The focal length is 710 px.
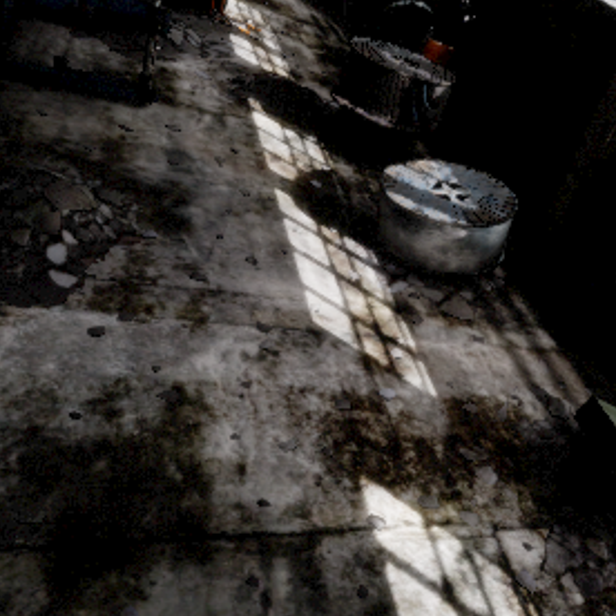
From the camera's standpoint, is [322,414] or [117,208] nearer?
[322,414]

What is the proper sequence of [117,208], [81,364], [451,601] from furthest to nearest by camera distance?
1. [117,208]
2. [81,364]
3. [451,601]

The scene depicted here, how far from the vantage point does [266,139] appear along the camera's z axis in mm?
12787

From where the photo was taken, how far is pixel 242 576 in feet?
18.7

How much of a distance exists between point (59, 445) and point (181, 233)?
3.75 meters

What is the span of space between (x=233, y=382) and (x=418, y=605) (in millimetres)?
2800

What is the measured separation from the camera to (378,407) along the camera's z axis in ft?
25.0

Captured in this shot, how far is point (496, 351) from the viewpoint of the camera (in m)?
9.06

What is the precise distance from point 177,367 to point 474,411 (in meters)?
3.17

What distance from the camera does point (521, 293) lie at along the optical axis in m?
10.6

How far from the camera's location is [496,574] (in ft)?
20.3

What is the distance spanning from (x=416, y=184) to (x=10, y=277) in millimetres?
5368

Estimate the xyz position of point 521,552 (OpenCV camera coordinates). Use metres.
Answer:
(1.99, 2.22, 6.43)

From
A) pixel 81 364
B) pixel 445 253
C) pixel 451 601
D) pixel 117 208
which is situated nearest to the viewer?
pixel 451 601

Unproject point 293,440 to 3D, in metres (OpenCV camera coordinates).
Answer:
(-0.05, 1.21, 6.94)

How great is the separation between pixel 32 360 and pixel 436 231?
5.13 m

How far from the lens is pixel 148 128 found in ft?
38.7

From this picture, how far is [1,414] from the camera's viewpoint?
6.50m

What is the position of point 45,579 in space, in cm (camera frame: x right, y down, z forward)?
(-165, 178, 543)

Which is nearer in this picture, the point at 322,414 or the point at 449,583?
the point at 449,583

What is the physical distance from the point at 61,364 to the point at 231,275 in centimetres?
243

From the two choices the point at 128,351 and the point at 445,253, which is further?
the point at 445,253

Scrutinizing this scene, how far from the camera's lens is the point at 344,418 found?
7.37 m
